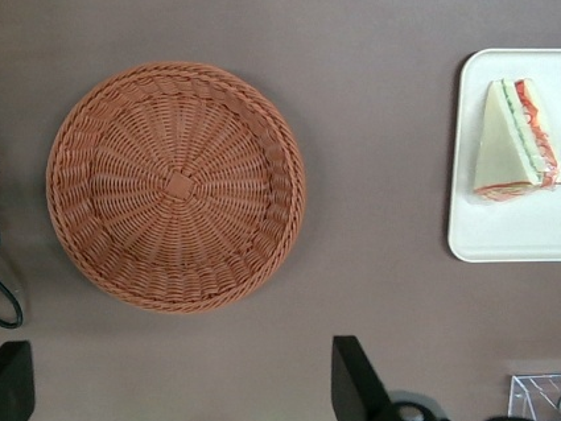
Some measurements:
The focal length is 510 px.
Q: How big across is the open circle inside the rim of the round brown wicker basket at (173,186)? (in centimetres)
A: 27
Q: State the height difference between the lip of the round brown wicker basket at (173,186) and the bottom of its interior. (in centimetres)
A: 5
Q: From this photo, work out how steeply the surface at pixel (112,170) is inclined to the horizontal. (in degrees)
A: 8
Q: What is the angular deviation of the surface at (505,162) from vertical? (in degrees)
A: 2
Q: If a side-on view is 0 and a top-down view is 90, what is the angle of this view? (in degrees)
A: 74
